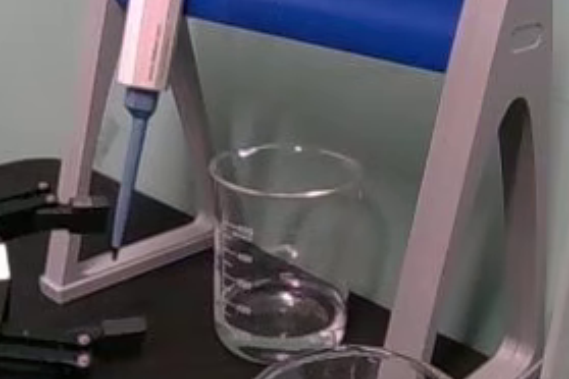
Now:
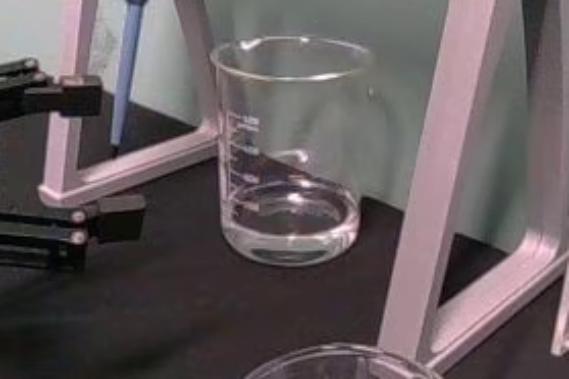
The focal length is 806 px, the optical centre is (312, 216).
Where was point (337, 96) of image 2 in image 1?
[327, 202]
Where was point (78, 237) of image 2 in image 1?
[83, 360]
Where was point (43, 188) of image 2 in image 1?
[44, 279]
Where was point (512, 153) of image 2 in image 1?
[491, 263]
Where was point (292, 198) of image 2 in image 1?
[283, 297]
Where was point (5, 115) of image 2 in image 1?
[16, 232]
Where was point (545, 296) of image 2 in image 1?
out of view
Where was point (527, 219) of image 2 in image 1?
[504, 327]
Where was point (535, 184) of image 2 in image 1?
[511, 296]
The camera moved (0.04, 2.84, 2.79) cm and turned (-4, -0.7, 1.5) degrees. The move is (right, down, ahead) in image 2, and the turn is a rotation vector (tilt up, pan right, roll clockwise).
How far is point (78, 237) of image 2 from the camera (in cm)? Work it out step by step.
Match in image 1: (83, 360)
Lens distortion: small
Corrected for the turn = (83, 360) rotated by (4, 0.7, -1.5) degrees = (99, 308)
Shift in y = 308 − 237 = 71 px
Pixels from centre = 308 − 216 = 92 px
Depth = (focal length × move down − pixels from centre × move ahead) / shift = (806 × 2.84 − 92 × 2.79) / 71 = (2289.04 − 256.68) / 71 = 2032.36 / 71 = 28.6 cm
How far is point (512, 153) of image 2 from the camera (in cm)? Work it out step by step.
Match in image 1: (491, 263)
Lens distortion: small
Corrected for the turn = (491, 263) rotated by (4, 0.7, -1.5) degrees = (502, 202)
Shift in y = 202 − 153 = 49 px
Pixels from centre = 202 − 216 = -14 px
Depth = (focal length × move down − pixels from centre × move ahead) / shift = (806 × 2.84 − (-14) × 2.79) / 49 = (2289.04 − (-39.06)) / 49 = 2328.1 / 49 = 47.5 cm
